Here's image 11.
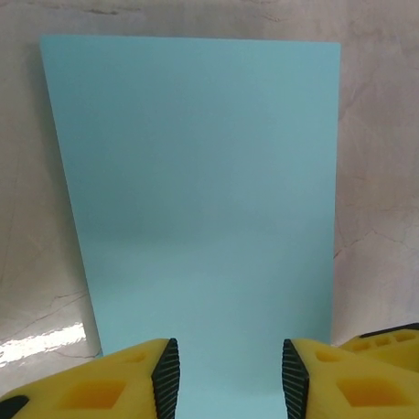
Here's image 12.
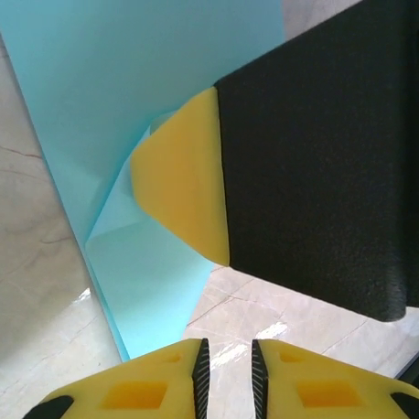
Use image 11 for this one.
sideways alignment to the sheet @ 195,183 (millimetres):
left 11
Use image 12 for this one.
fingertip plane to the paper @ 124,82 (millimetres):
38
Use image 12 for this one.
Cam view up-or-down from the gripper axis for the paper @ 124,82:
up
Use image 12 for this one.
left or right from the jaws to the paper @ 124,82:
left
